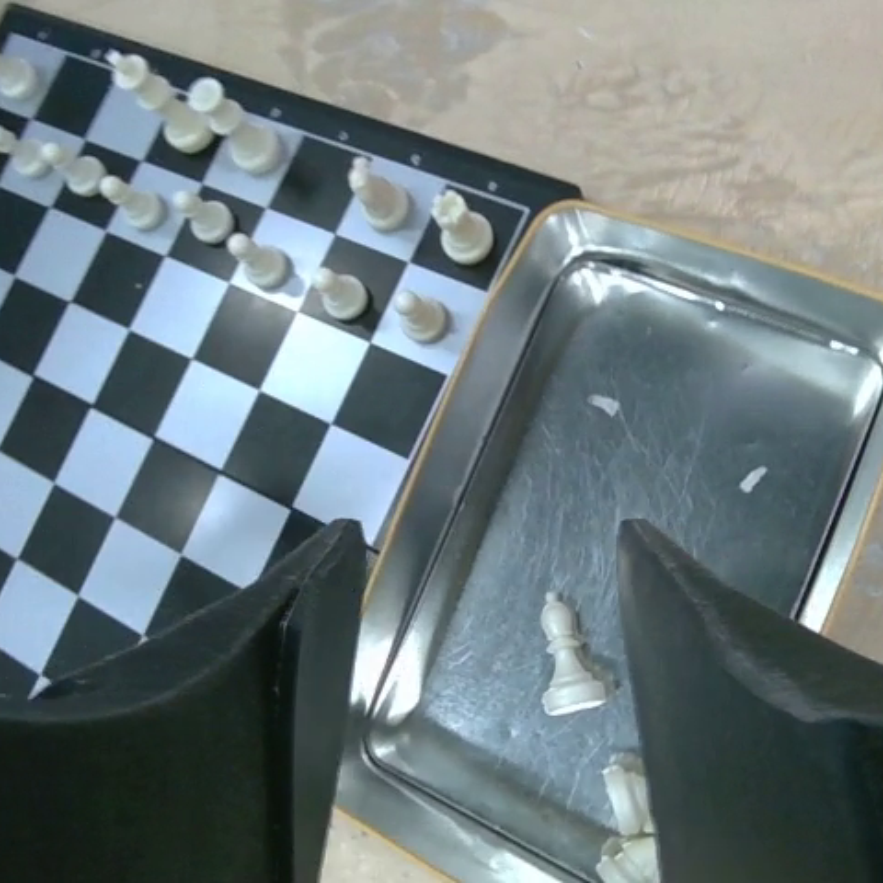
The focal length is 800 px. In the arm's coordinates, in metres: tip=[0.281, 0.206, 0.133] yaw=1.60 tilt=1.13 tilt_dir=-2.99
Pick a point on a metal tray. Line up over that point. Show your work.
Metal tray: at (681, 390)
Spot straight below the gripper: (589, 575)
Offset right in the picture ≈ 0.033 m
Offset up in the picture ≈ 0.060 m
Picture right, in the arm's axes = (cos(yaw), sin(yaw)) = (cos(1.60), sin(1.60)) = (-0.029, 1.000)
Picture up, in the arm's axes = (-sin(yaw), cos(yaw)) = (-1.000, -0.029)
Move = offset right · picture right + offset up · picture up = 0.033 · (-0.029, 1.000) + 0.060 · (-1.000, -0.029) = (-0.061, 0.031) m
Target = tip + move = (0.281, 0.206) + (-0.061, 0.031) = (0.220, 0.237) m
Distance to move = √((-0.061)² + 0.031²) = 0.068 m
Lined up before the move (within 0.02 m)? 0.068 ≥ 0.02, so no
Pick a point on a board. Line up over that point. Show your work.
Board: at (96, 422)
Spot straight below the gripper: (589, 575)
Offset right in the picture ≈ -0.181 m
Offset up in the picture ≈ 0.060 m
Picture right, in the arm's axes = (cos(yaw), sin(yaw)) = (cos(1.60), sin(1.60)) = (-0.029, 1.000)
Picture up, in the arm's axes = (-sin(yaw), cos(yaw)) = (-1.000, -0.029)
Move = offset right · picture right + offset up · picture up = -0.181 · (-0.029, 1.000) + 0.060 · (-1.000, -0.029) = (-0.055, -0.183) m
Target = tip + move = (0.281, 0.206) + (-0.055, -0.183) = (0.226, 0.023) m
Distance to move = √((-0.055)² + (-0.183)²) = 0.191 m
Lined up before the move (within 0.02 m)? 0.191 ≥ 0.02, so no
